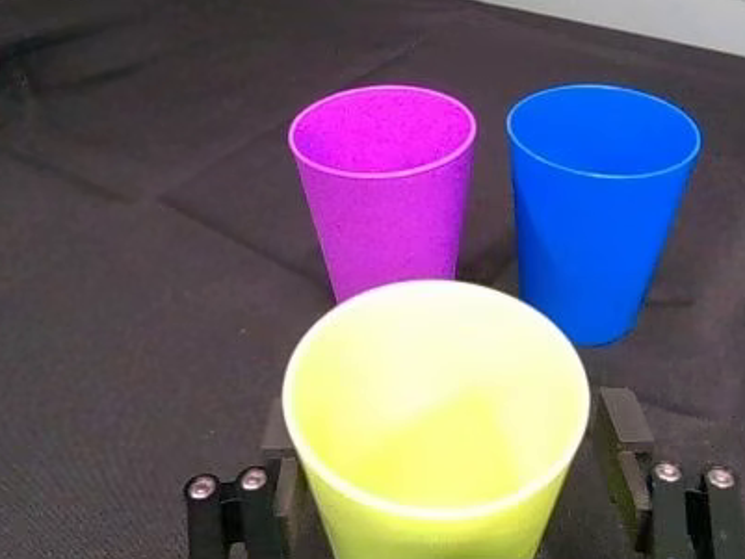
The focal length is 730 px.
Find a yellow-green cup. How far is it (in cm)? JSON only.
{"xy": [439, 396], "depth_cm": 18.2}
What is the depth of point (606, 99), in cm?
27.1
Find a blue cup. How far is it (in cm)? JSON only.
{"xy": [604, 155], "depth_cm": 27.9}
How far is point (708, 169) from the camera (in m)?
0.374
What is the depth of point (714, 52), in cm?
49.5
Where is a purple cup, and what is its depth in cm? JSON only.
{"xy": [385, 151], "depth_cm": 28.7}
